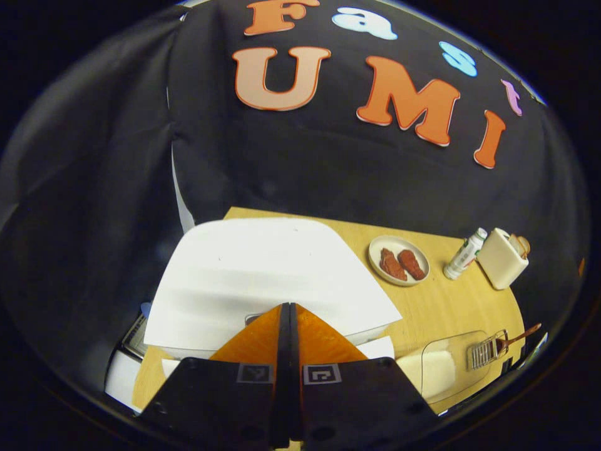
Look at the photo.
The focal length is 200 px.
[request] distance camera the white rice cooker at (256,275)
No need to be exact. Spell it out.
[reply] two hundred two millimetres
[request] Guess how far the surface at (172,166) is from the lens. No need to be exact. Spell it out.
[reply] seven hundred ten millimetres
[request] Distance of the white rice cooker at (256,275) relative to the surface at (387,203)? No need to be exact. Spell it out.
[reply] six hundred sixty-seven millimetres
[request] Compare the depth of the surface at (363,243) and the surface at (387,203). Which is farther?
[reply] the surface at (387,203)
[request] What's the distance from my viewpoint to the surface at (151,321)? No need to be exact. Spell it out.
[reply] one hundred twenty-three millimetres
